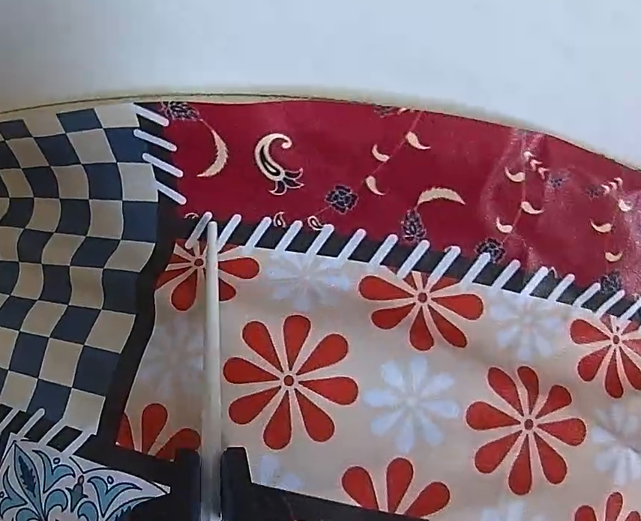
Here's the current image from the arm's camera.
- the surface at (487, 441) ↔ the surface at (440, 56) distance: 106 mm.
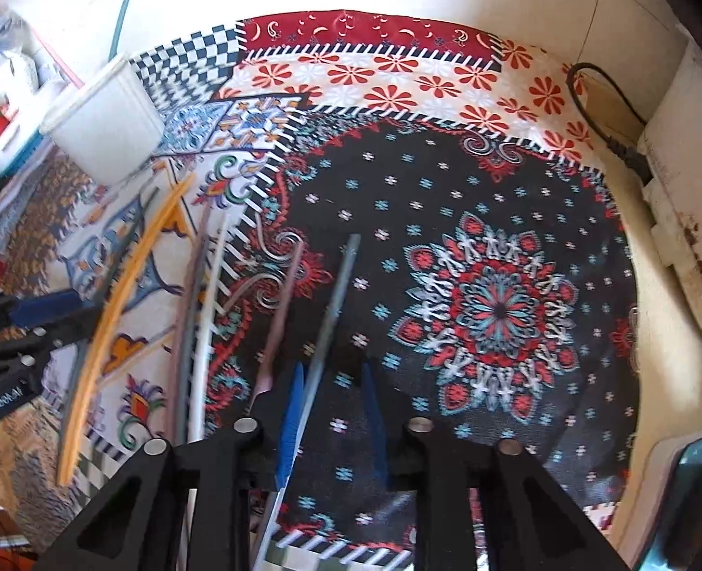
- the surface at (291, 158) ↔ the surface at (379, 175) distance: 57 mm.
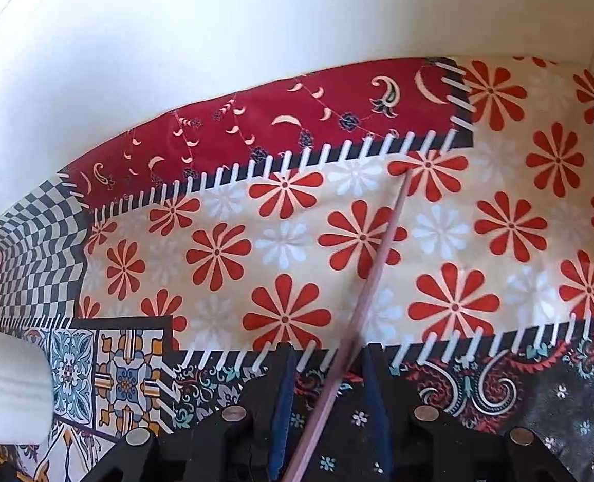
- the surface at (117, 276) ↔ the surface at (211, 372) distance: 97 mm.
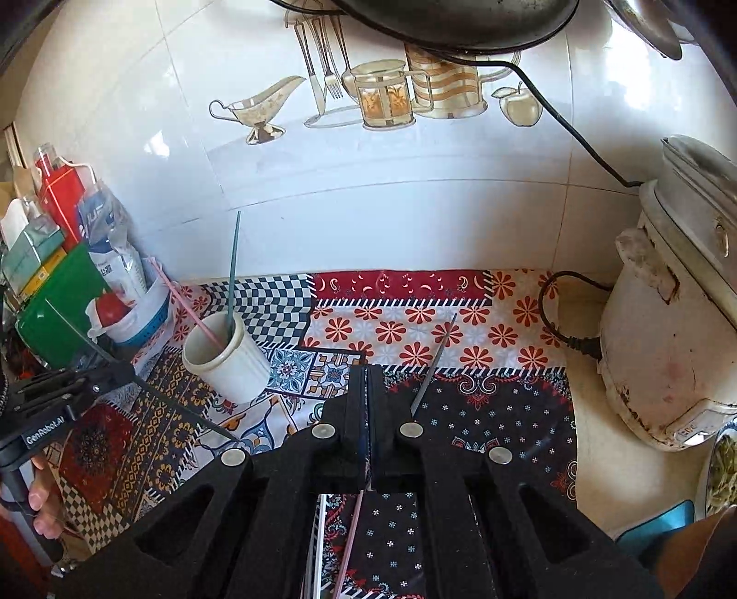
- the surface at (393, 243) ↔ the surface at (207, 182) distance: 281 mm.
